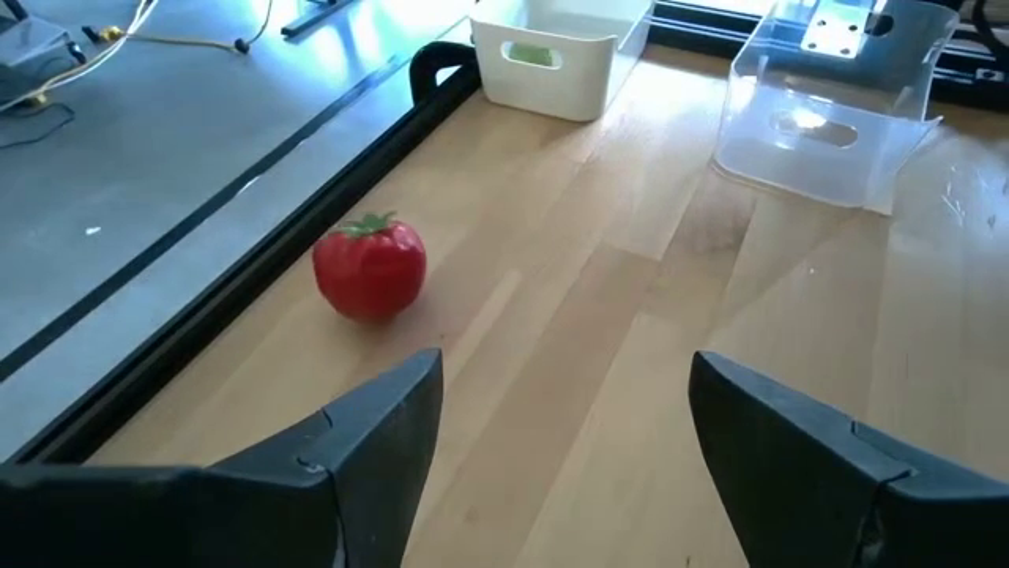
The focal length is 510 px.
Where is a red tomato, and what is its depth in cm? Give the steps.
Pixel: (371, 270)
Opposite edges: (328, 300), (416, 232)
Size in the image = √((416 - 328)² + (300 - 232)²) = 111 px
Actual size ≈ 6.8 cm
Distance from the camera = focal length · actual size / size in the image = 510 · 6.8 / 111 = 31.2 cm
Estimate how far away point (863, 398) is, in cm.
29.3
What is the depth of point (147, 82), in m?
2.219
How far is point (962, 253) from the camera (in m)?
0.358
